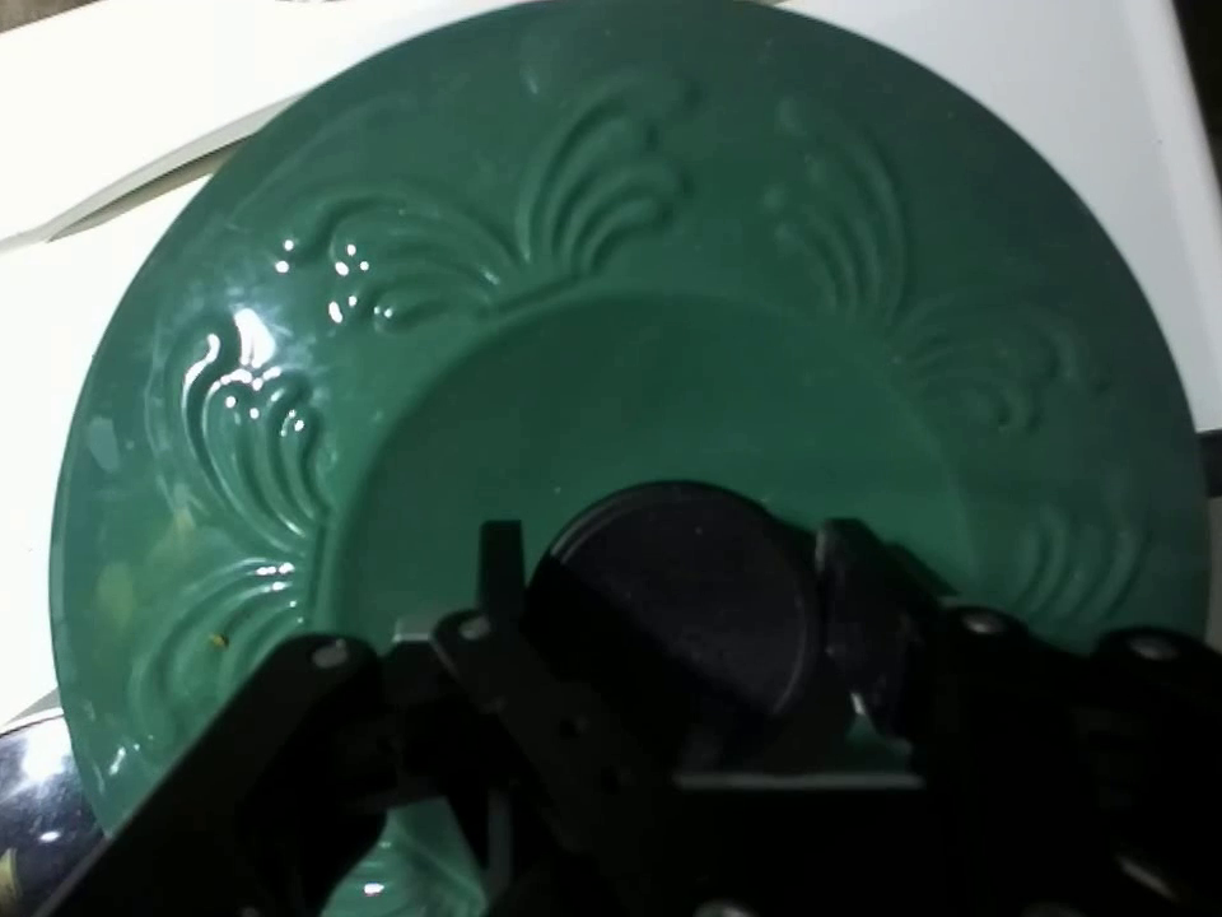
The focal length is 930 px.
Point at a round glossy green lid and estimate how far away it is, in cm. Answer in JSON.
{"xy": [637, 240], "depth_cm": 16.3}
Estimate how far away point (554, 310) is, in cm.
16.4
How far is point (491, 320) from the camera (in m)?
0.164
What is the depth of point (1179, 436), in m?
0.169
